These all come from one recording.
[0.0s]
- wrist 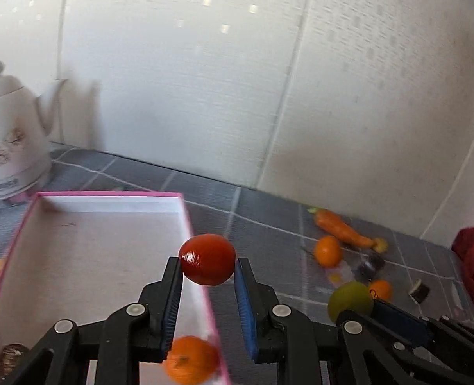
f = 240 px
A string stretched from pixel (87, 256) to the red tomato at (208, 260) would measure 17 cm.
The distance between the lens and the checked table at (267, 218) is 34 cm.
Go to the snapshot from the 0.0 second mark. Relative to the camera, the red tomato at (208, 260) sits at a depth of 12 cm.
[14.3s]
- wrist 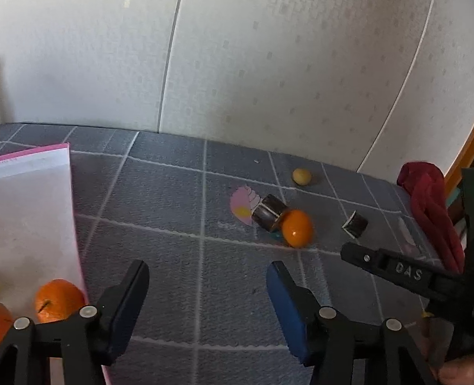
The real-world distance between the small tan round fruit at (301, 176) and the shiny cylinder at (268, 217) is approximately 12 cm.
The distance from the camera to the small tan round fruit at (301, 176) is 34 cm.
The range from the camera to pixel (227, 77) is 32 cm.
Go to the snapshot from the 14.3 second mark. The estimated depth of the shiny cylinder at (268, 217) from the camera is 25 cm.
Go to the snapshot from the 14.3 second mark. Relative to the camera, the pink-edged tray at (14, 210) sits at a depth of 17 cm.
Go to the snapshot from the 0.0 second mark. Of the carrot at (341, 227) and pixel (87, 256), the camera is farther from the carrot at (341, 227).
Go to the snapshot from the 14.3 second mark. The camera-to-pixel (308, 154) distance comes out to 43 cm.
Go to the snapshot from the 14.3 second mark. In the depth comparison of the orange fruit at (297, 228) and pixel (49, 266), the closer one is pixel (49, 266).
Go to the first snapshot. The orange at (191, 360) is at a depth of 13 cm.
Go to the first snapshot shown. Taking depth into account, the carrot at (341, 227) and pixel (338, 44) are 26 cm apart.
